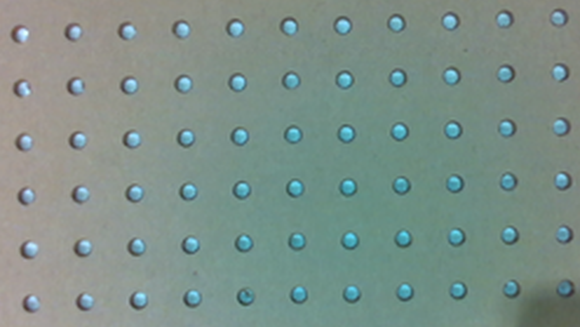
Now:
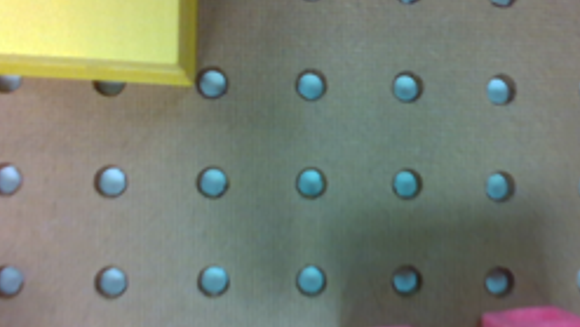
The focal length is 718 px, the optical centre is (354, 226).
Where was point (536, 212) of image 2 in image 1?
out of view
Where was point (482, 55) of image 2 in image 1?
out of view
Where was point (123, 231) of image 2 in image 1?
out of view
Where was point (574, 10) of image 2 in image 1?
out of view
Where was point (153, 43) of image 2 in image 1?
out of view
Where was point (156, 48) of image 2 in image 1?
out of view
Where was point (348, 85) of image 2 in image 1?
out of view
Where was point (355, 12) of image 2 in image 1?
out of view
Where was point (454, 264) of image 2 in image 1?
out of view
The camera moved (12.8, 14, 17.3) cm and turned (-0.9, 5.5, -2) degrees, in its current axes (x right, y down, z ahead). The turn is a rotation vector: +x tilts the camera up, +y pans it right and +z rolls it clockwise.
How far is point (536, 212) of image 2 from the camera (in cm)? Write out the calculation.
Same point in image 1: out of view, so can't triangulate
Depth ≈ 19.4 cm
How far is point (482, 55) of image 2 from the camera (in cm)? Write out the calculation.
Same point in image 1: out of view, so can't triangulate
Depth ≈ 19.2 cm
